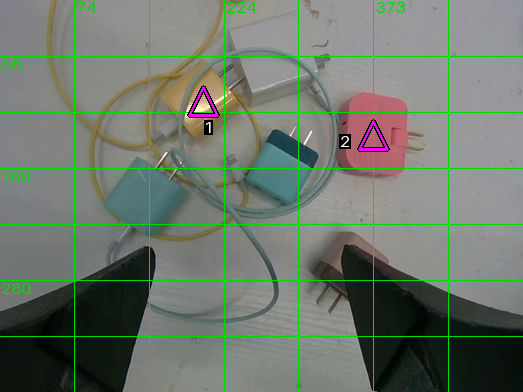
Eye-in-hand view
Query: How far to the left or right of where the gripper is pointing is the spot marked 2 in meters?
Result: right: 0.095 metres
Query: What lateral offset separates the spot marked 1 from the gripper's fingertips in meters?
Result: left: 0.036 metres
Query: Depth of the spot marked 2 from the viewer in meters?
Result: 0.255 metres
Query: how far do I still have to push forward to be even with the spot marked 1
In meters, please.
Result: 0.120 metres
